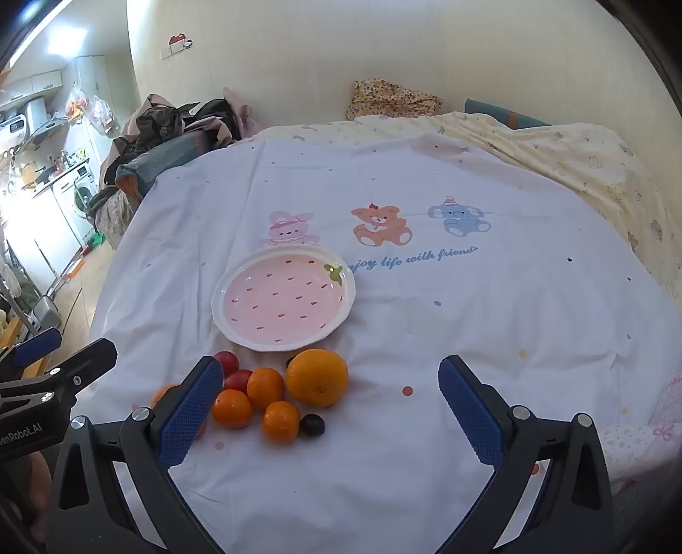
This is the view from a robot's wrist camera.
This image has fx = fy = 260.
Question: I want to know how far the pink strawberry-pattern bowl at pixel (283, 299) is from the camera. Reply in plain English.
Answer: Seen from the camera, the pink strawberry-pattern bowl at pixel (283, 299) lies at a depth of 37.1 centimetres.

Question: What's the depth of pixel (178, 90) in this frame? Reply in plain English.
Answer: The distance from the camera to pixel (178, 90) is 110.7 centimetres.

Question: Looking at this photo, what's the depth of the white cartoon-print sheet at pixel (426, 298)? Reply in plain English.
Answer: The white cartoon-print sheet at pixel (426, 298) has a depth from the camera of 33.1 centimetres.

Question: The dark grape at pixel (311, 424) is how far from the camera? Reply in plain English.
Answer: The depth of the dark grape at pixel (311, 424) is 22.1 centimetres.

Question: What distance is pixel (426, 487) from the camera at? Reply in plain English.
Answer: Pixel (426, 487) lies at roughly 16.1 centimetres from the camera.

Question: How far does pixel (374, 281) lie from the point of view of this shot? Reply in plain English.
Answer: Pixel (374, 281) has a depth from the camera of 36.9 centimetres.

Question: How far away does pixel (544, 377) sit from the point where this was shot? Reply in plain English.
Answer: The depth at pixel (544, 377) is 21.4 centimetres.

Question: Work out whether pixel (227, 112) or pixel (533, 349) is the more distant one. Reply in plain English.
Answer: Between pixel (227, 112) and pixel (533, 349), the one lying at greater depth is pixel (227, 112).

